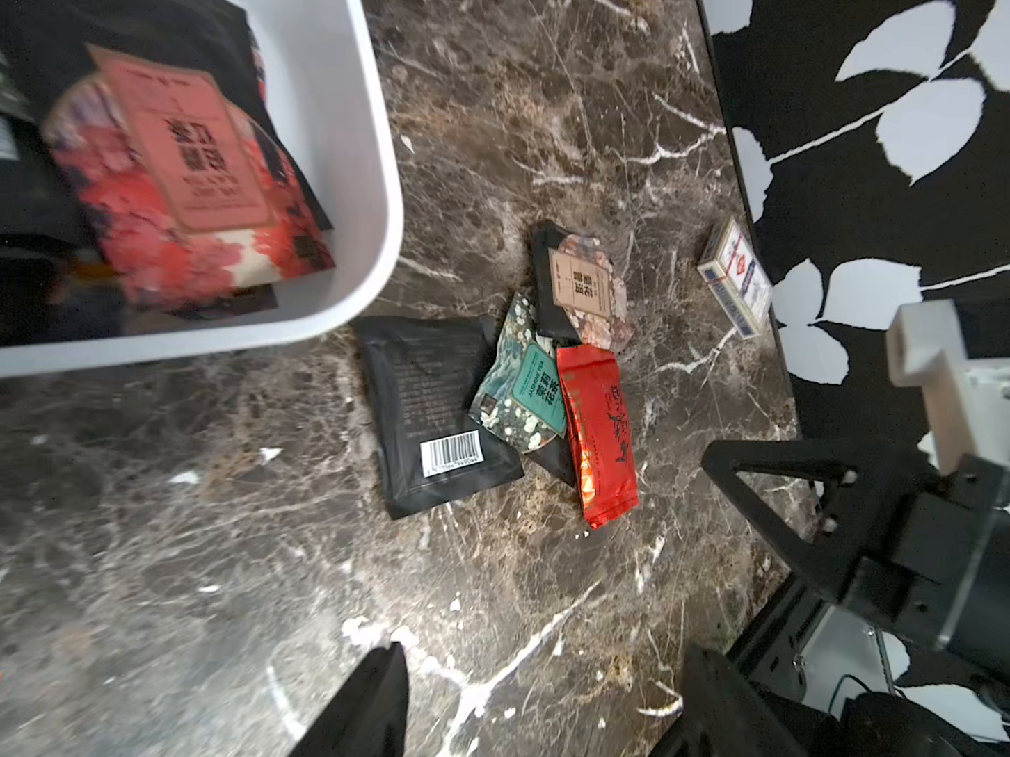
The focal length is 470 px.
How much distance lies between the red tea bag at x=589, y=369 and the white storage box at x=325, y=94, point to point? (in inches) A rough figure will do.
approx 7in
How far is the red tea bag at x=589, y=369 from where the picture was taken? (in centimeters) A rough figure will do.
I'd estimate 30cm.
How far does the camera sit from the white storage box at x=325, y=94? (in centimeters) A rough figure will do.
19cm, roughly.
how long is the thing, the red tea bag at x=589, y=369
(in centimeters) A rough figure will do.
About 11cm.
